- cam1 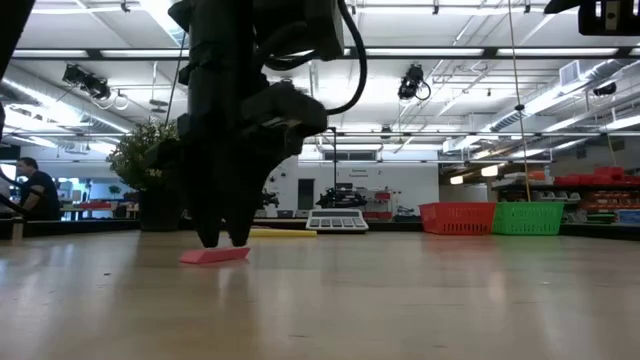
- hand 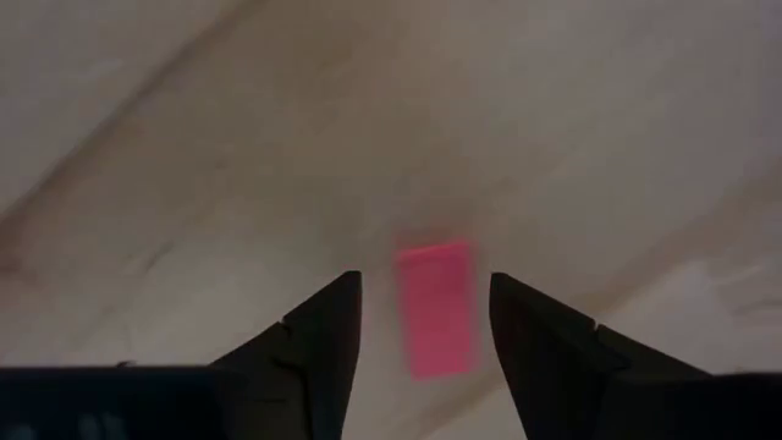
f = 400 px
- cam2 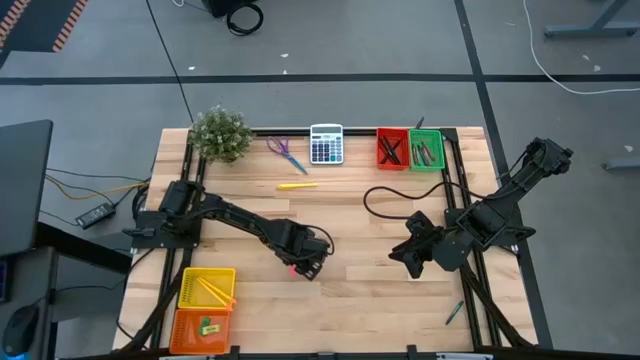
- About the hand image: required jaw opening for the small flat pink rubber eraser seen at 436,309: 2.4 cm
